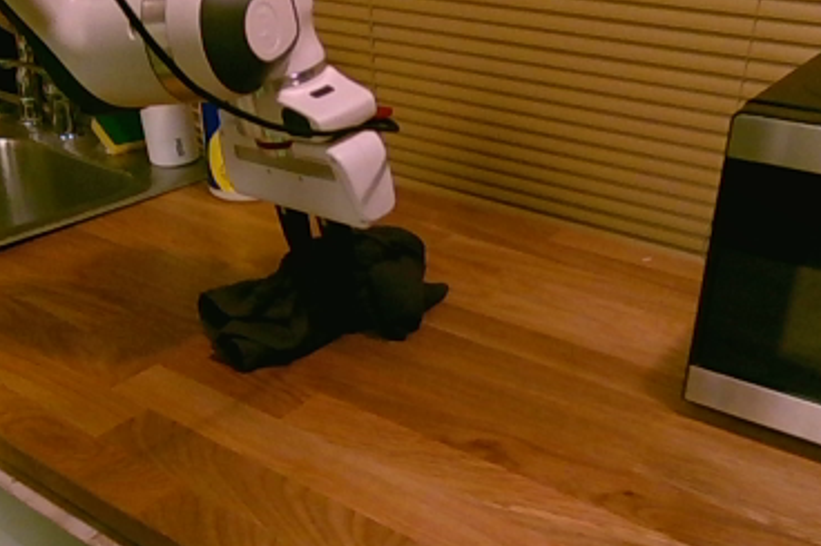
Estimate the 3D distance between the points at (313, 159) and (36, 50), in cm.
21.8
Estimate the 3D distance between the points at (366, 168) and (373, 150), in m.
0.016
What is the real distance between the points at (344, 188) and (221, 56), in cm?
15.4
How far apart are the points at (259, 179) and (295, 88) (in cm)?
12.4
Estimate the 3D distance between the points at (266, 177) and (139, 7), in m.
0.215
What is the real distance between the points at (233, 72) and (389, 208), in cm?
17.4
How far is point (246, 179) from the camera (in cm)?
81.7
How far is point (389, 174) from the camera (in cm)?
71.4
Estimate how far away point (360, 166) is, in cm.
69.4
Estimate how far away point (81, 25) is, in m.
0.611
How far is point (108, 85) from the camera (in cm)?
63.0
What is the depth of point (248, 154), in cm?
79.7
